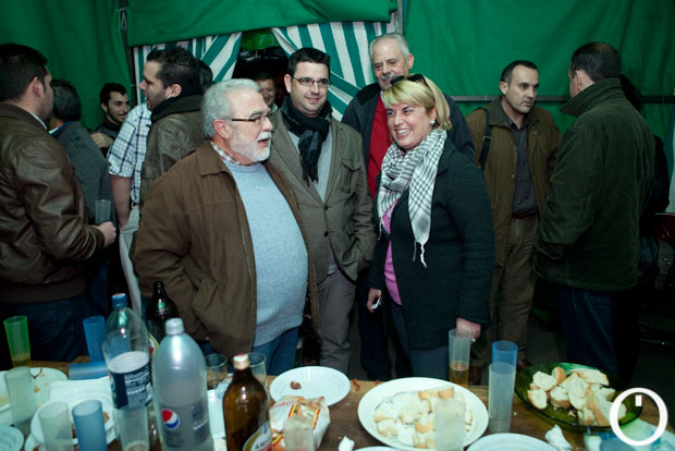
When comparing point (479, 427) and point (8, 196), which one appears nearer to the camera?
point (479, 427)

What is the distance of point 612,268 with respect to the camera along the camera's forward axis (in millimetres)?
2330

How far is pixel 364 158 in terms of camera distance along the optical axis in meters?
2.93

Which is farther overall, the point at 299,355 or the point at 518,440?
the point at 299,355

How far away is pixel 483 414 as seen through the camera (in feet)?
4.36

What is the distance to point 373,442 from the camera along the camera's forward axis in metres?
1.26

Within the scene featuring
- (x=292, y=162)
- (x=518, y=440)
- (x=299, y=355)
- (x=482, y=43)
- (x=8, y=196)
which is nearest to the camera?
(x=518, y=440)

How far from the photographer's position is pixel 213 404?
1.39 metres

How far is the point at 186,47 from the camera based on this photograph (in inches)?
171

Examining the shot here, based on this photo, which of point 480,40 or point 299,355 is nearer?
point 299,355

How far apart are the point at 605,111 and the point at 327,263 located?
1.62 metres

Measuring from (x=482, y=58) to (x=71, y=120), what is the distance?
335 cm

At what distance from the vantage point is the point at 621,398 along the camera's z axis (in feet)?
3.88

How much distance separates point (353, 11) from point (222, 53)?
50.5 inches

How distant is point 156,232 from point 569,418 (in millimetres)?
1592

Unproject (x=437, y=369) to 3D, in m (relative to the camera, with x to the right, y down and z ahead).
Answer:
(0.44, 0.64, 2.04)

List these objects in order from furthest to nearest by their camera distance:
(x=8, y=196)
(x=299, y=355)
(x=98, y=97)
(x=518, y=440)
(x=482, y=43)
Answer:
(x=98, y=97), (x=482, y=43), (x=299, y=355), (x=8, y=196), (x=518, y=440)

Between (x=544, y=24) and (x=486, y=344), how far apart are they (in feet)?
8.96

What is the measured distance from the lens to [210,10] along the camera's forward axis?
414 cm

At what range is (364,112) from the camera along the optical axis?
2965mm

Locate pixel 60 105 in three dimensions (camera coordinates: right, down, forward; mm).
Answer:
(-1951, -847, 3227)

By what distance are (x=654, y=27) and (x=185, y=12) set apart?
4.12 m

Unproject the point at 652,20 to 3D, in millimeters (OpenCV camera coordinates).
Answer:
(2672, -1740, 3885)
